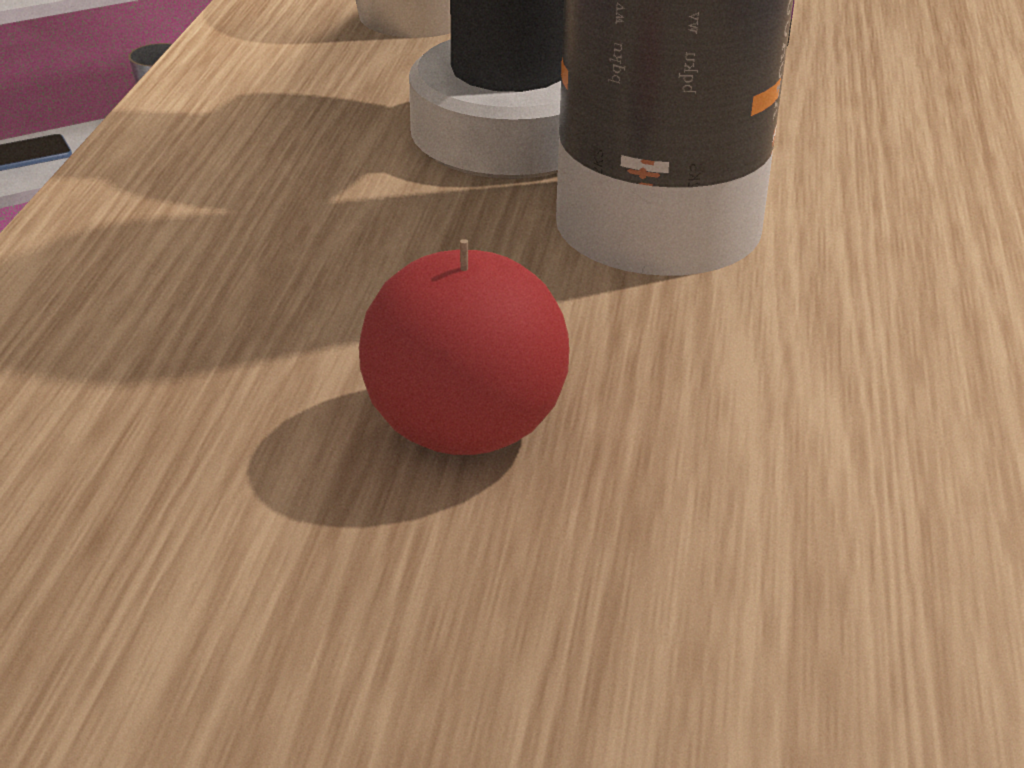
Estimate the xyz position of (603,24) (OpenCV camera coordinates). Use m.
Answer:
(0.034, -0.133, 0.541)

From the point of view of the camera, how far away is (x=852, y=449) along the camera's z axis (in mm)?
500

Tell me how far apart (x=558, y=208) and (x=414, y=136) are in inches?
3.78

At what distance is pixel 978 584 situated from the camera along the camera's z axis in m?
0.447

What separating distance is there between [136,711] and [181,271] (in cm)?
23.2

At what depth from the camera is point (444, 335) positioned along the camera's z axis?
0.453 meters

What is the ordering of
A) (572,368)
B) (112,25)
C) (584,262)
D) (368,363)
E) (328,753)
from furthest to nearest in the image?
(112,25)
(584,262)
(572,368)
(368,363)
(328,753)

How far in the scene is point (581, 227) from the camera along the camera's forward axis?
0.596 m

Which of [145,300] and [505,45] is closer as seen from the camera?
[145,300]

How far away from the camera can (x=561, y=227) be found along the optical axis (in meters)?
0.613

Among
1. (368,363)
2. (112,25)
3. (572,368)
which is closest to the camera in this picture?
(368,363)

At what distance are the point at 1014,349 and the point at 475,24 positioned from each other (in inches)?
10.39

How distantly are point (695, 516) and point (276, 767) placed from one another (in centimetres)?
15.9

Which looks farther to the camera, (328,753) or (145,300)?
(145,300)

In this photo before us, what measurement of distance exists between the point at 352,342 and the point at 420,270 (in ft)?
0.281

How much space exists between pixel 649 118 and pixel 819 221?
115mm

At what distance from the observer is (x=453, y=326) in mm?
453

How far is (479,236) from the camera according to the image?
613mm

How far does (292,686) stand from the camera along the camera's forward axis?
409mm

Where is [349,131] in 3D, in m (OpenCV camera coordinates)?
(-0.077, -0.120, 0.692)

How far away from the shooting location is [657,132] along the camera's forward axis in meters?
0.554

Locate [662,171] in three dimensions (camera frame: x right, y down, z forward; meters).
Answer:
(0.058, -0.082, 0.563)

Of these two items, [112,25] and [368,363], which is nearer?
[368,363]
